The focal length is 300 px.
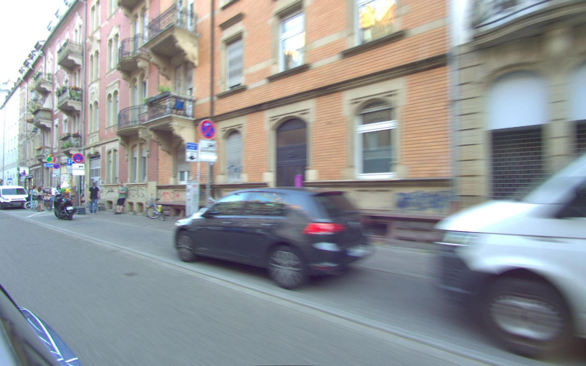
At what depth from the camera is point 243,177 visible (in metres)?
10.8

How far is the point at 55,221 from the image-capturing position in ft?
47.5

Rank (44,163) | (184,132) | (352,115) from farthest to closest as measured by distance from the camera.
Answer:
(44,163)
(184,132)
(352,115)

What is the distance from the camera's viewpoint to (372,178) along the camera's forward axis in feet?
25.1

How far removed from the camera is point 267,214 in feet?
15.1

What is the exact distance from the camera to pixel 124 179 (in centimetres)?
1742

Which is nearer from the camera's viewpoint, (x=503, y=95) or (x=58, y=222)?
(x=503, y=95)

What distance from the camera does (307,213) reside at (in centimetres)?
429

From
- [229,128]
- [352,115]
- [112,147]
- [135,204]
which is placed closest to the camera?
[352,115]

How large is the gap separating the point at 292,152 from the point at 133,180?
1170cm

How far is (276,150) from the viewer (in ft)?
33.2

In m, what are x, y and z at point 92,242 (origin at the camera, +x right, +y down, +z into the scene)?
(-5.43, 1.63, 8.47)

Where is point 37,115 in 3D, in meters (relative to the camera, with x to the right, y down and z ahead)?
(-24.91, -6.43, 30.16)

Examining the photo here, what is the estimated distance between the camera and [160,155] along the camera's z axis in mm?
14626

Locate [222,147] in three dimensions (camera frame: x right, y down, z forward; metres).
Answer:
(-2.56, -1.29, 11.73)

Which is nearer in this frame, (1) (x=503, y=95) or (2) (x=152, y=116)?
(1) (x=503, y=95)

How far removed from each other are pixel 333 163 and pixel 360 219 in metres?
3.95

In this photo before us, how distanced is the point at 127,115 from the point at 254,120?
1074cm

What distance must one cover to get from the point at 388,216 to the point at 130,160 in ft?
49.8

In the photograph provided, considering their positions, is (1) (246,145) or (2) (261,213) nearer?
(2) (261,213)

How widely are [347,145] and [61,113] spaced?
86.8 ft

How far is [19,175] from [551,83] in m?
47.5

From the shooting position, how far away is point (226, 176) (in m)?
11.8
